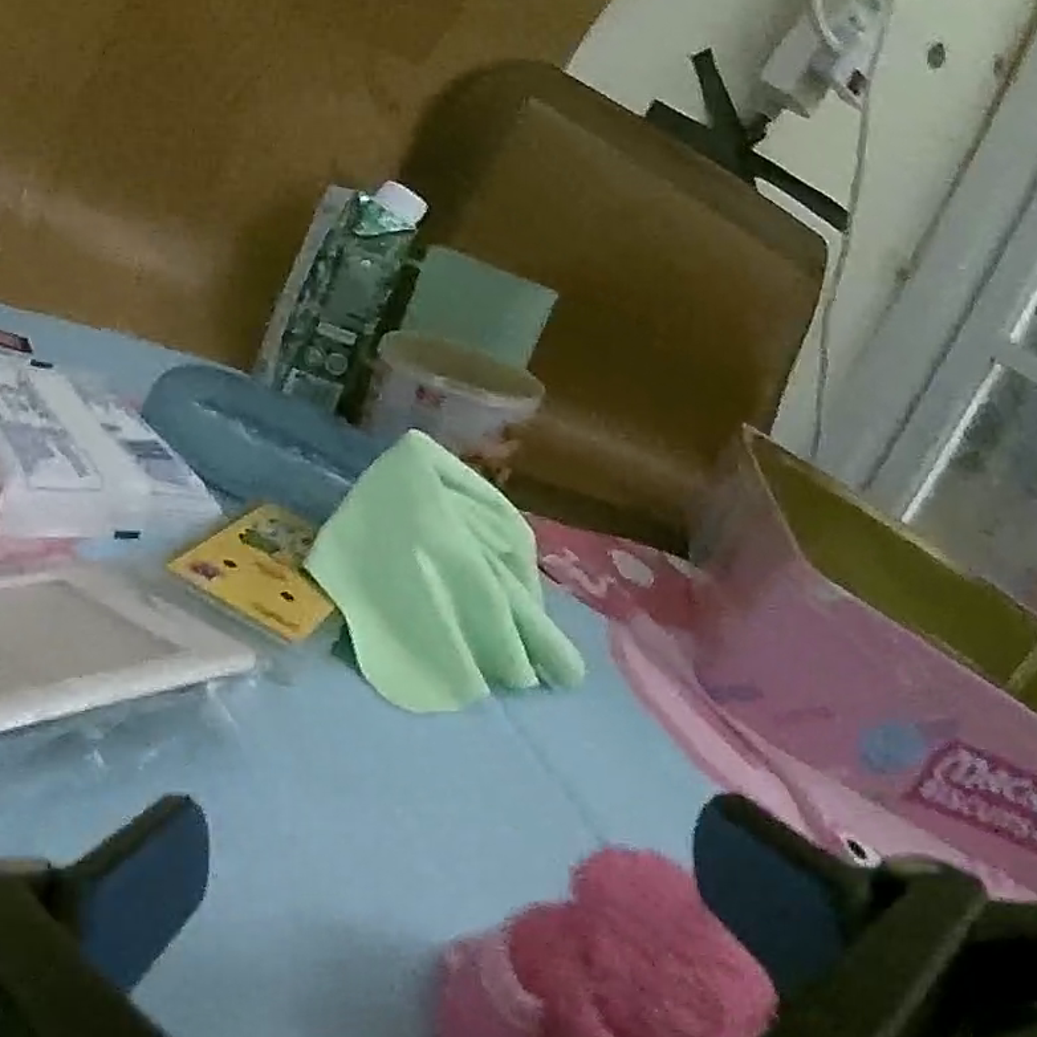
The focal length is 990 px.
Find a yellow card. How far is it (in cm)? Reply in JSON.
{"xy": [249, 573], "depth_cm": 28.6}
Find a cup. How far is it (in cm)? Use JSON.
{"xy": [454, 401], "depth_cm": 45.3}
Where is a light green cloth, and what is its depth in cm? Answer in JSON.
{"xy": [440, 598], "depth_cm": 30.2}
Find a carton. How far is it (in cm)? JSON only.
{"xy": [346, 292], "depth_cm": 50.2}
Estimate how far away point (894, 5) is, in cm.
63.1
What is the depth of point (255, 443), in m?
0.354
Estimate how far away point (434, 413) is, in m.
0.456
